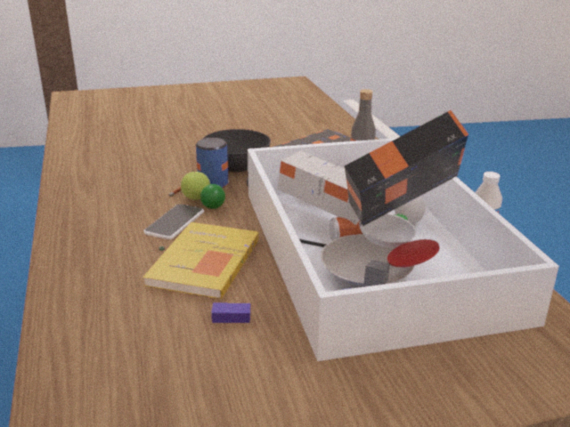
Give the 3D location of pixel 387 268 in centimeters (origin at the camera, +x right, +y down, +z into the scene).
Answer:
(18.0, 9.6, 110.1)

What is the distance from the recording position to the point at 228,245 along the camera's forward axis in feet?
4.125

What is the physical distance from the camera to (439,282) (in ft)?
3.169

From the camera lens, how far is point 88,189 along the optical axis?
1.522 metres

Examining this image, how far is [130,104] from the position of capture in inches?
83.10

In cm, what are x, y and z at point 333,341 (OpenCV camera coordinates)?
(7.5, 19.7, 97.0)

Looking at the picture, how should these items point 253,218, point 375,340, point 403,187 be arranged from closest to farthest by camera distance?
point 375,340 → point 403,187 → point 253,218

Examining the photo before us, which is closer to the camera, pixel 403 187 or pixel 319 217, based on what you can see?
pixel 403 187

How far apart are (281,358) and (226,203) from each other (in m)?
0.555

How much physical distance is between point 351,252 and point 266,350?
325 millimetres

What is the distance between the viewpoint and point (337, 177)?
4.243 feet

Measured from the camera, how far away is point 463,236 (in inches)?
50.67

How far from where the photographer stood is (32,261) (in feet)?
4.042

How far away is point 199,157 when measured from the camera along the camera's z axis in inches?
58.82

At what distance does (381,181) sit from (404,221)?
8.00 inches

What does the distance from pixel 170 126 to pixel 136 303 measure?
3.012 feet

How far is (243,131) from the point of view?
1.703 metres

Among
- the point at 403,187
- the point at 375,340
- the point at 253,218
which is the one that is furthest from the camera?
the point at 253,218

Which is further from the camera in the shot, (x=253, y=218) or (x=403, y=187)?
(x=253, y=218)

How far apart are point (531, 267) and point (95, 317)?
2.381 feet

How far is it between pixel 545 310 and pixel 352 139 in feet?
2.125

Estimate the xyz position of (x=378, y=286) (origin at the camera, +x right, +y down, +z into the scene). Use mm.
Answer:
(141, 111, 952)

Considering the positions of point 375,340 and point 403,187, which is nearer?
point 375,340
